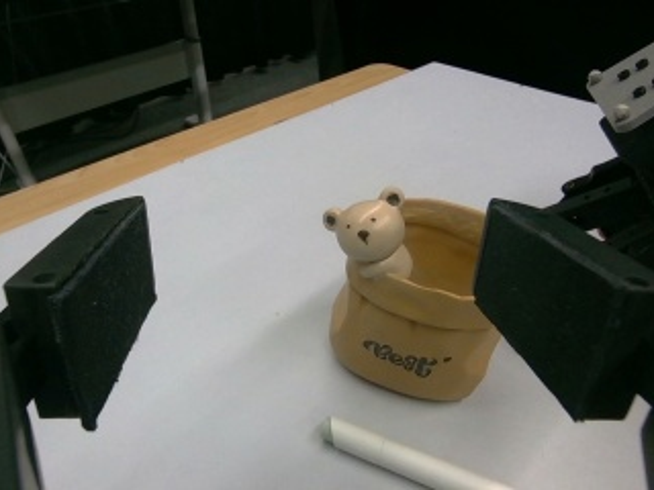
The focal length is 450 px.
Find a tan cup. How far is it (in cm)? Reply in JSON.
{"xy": [413, 333], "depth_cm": 19.2}
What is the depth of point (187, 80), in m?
2.148
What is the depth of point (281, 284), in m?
0.293
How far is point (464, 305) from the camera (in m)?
0.176
